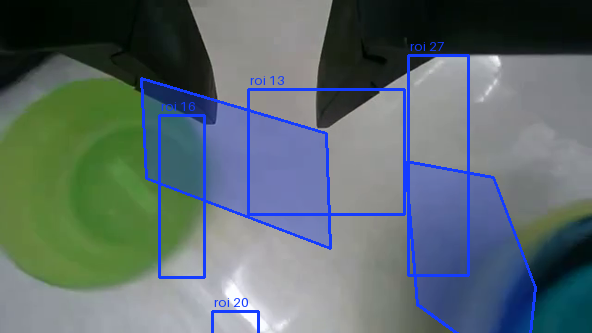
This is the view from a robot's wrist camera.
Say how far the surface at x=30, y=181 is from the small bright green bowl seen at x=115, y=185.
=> 5.2 cm
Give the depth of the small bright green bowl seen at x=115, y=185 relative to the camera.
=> 19.9 cm
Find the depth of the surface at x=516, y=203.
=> 22.5 cm
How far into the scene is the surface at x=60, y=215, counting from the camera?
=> 19.3 cm
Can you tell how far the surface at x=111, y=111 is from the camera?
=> 20.4 cm
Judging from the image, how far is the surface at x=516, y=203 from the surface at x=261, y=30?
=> 23.2 cm
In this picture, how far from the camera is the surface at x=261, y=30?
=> 22.3 cm
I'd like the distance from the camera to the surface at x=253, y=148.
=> 21.1 cm
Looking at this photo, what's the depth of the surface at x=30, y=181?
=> 19.2 cm
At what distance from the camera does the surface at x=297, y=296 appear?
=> 20.6 cm
